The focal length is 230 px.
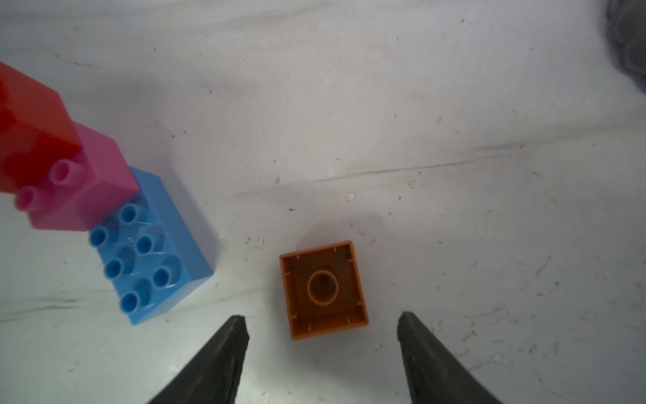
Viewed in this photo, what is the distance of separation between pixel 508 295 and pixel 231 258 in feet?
0.460

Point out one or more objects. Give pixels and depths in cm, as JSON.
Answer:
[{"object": "orange-brown brick", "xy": [323, 276], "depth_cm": 10.2}]

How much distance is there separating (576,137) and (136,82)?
0.844 feet

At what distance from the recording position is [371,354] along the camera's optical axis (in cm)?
10.9

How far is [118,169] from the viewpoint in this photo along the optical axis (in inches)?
4.03

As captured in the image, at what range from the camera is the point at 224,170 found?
129 mm

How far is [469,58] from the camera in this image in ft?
0.437

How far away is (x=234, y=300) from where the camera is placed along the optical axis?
11.7 centimetres

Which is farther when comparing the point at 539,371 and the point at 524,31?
the point at 524,31

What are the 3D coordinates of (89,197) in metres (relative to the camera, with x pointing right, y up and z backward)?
(-0.092, 0.000, -0.091)

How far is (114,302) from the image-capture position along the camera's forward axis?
0.120 metres

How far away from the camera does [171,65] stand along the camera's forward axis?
0.471ft

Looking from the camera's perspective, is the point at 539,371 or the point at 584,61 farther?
the point at 584,61

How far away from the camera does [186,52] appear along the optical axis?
0.145m

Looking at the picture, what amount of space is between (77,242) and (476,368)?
0.708ft

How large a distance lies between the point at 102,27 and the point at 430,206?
234 millimetres

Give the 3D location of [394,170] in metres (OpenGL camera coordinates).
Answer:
(0.042, 0.014, -0.124)
